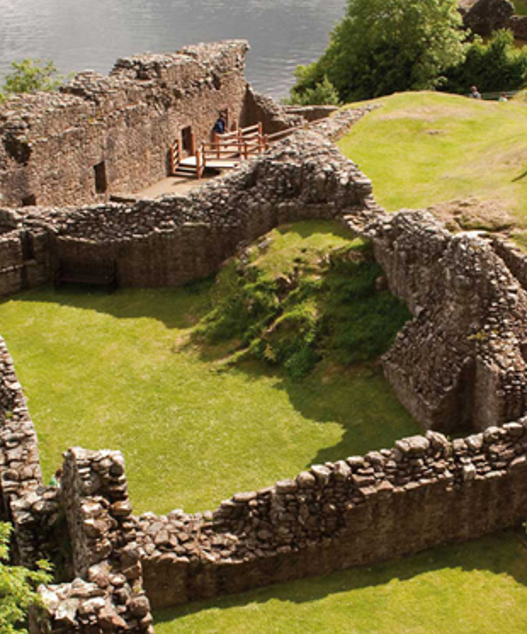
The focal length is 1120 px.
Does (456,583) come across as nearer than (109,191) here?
Yes

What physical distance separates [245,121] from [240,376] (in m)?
26.5

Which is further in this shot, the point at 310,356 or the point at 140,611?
the point at 310,356

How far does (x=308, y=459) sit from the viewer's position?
25.1m

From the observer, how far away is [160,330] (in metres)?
33.1

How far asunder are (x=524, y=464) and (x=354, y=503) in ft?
12.1

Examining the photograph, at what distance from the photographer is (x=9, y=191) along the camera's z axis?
131ft

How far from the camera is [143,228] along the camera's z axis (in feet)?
119

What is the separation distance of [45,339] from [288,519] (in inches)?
568

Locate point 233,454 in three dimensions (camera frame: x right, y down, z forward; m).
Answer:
(-0.67, 3.13, 25.52)

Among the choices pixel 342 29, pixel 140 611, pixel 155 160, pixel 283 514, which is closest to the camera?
pixel 140 611

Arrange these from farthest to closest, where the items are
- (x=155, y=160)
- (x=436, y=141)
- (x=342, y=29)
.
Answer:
(x=342, y=29), (x=155, y=160), (x=436, y=141)

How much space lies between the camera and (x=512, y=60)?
2539 inches

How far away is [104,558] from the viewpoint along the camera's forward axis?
16.9 meters

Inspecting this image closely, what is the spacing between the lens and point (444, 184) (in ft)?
113

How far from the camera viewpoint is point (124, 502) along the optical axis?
58.0ft

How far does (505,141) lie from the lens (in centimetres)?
3719

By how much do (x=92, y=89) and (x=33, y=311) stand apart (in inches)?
486

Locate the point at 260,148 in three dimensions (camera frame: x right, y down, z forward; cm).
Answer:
(-9, -720, 4837)

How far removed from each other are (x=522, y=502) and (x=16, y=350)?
16015mm

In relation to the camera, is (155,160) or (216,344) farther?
(155,160)

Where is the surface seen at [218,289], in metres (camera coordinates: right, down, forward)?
(-1.34, -0.81, 33.87)

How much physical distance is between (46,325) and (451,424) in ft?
45.5
